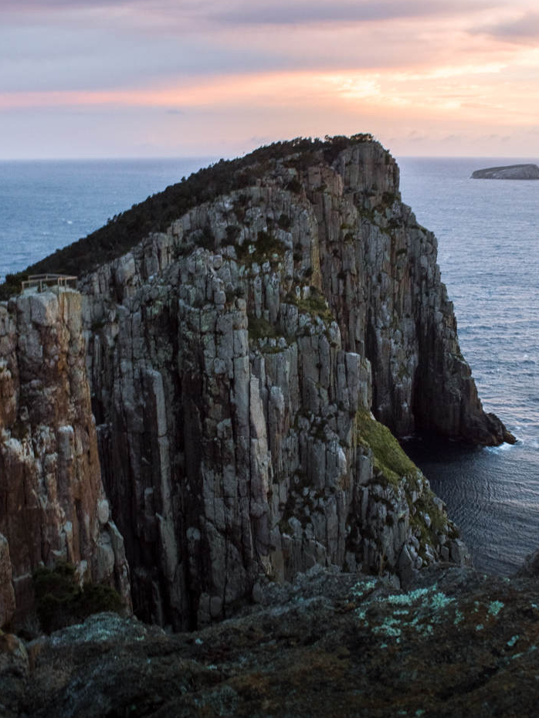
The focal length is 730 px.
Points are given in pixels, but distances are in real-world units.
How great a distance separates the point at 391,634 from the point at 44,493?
2294 cm

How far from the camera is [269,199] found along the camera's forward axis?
210 ft

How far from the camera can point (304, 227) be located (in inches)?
2456

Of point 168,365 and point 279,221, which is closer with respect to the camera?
point 168,365

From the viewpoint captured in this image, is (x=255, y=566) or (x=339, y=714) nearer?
(x=339, y=714)

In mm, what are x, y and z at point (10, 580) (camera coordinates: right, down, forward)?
(-7210, 6159, 20406)

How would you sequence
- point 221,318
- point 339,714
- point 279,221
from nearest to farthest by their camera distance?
1. point 339,714
2. point 221,318
3. point 279,221

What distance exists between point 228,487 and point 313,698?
3426 cm

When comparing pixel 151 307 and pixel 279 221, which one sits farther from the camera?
pixel 279 221

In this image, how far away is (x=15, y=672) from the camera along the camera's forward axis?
764 inches

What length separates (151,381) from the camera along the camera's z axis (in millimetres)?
49451

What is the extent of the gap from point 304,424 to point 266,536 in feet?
28.7

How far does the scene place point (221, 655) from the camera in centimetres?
1781

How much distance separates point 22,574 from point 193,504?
687 inches

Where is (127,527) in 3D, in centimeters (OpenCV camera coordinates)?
(-1001, 1192, 5171)

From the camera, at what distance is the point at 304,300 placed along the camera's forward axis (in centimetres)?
5769

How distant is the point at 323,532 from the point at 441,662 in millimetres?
36759

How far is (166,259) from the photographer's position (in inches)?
2355

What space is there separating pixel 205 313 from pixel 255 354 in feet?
15.2

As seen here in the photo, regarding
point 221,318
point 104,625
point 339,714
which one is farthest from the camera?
point 221,318

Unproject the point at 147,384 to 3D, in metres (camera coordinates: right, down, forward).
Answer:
(-8.28, 1.75, 49.73)

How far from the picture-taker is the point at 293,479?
52773mm

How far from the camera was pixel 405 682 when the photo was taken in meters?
15.1
